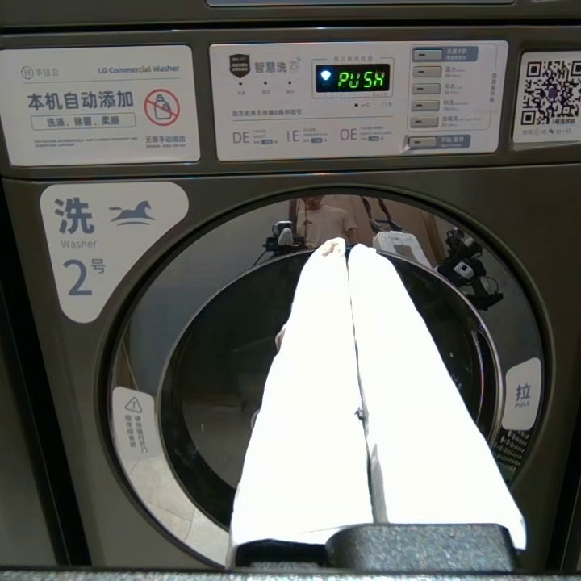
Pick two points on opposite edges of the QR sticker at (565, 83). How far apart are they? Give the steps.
Physical size ≈ 8.4 cm
Edge pixels: (565, 52), (565, 140)
Size in pixels = 140 - 52 = 88 px
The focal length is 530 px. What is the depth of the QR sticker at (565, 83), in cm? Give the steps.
Distance from the camera = focal length * physical size / size in pixels = 530 * 8.4 / 88 = 50.6 cm
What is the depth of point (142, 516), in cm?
68.5
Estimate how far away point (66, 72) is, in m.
0.483
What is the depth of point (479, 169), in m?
0.543
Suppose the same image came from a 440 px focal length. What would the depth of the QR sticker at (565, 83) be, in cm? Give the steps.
Distance from the camera = focal length * physical size / size in pixels = 440 * 8.4 / 88 = 42.0 cm
